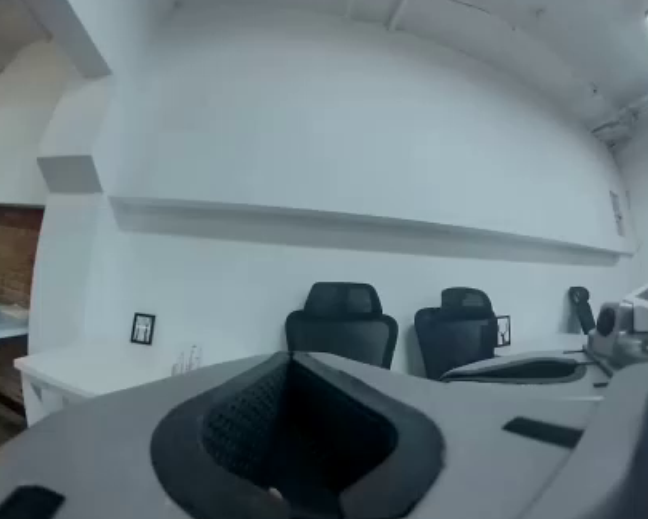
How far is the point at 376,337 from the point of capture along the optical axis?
45.70 inches

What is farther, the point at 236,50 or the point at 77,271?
the point at 236,50

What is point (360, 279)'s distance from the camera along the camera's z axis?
1333 millimetres

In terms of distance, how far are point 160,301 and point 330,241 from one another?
0.96 m

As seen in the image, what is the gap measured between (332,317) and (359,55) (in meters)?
1.71

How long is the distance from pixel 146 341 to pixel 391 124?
182.1cm

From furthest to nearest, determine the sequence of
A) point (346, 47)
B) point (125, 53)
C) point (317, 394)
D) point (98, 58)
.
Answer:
point (346, 47) > point (125, 53) > point (98, 58) > point (317, 394)

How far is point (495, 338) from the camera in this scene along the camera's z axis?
1281mm

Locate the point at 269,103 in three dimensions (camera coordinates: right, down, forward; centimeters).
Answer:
(-28.3, -86.3, 114.7)

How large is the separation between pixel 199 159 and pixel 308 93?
0.74m

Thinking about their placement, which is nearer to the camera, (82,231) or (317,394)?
(317,394)

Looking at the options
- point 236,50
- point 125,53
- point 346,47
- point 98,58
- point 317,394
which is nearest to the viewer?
point 317,394

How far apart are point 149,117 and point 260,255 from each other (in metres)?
1.00

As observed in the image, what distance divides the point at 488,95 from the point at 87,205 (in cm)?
296.3

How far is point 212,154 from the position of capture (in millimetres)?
1045

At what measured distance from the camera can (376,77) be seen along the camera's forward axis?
1350 mm

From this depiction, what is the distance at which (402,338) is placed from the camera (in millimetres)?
1351

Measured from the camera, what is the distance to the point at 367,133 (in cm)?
126.5

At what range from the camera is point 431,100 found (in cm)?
143.6

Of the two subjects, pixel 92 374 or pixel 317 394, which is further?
pixel 92 374

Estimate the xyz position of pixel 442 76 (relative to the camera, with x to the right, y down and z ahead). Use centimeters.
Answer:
(97.5, -138.8, 151.6)

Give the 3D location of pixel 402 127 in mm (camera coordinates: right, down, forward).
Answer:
(498, -790, 1334)

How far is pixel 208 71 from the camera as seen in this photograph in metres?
1.08
